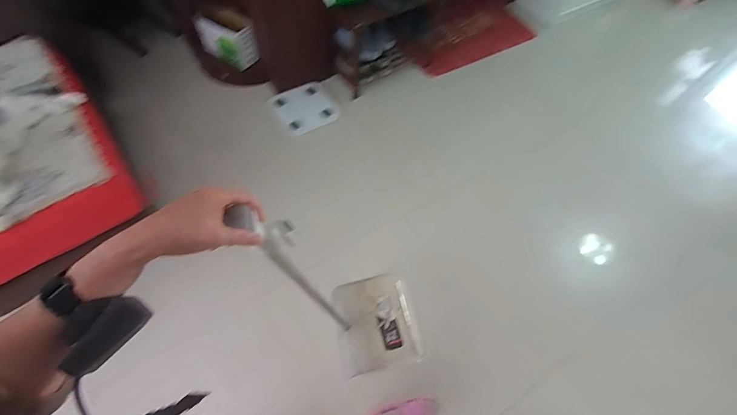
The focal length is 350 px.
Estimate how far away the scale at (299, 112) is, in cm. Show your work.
Opposite edges: (278, 120), (331, 96)
Actual span ≈ 29.9 cm
Span in the image = sqrt((331 - 278)^2 + (120 - 96)^2) = 58 px
Depth = focal length * actual span / span in the image = 350 * 29.9 / 58 = 180.4 cm
